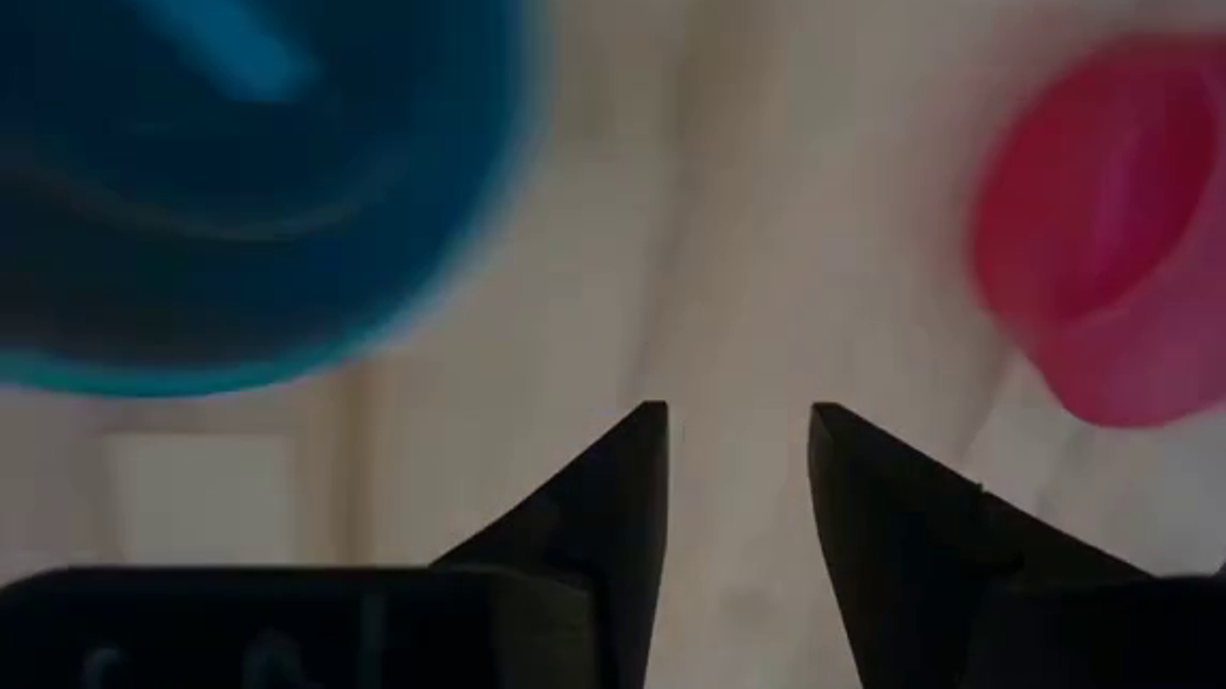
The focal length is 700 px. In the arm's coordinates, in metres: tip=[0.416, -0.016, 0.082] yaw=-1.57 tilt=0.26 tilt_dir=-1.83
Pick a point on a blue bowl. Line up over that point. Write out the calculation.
Blue bowl: pixel (264, 82)
Where the gripper would land: (647, 266)
Offset right in the picture ≈ -0.082 m
Offset up in the picture ≈ 0.050 m
Picture right, in the arm's axes = (cos(yaw), sin(yaw)) = (cos(-1.57), sin(-1.57)) = (0.001, -1.000)
Picture up, in the arm's axes = (-sin(yaw), cos(yaw)) = (1.000, 0.001)
Move = offset right · picture right + offset up · picture up = -0.082 · (0.001, -1.000) + 0.050 · (1.000, 0.001) = (0.050, 0.082) m
New position = tip + move = (0.416, -0.016) + (0.050, 0.082) = (0.466, 0.066) m
Distance to move = √(0.050² + 0.082²) = 0.096 m
Lined up already (within 0.02 m)? 0.096 ≥ 0.02, so no
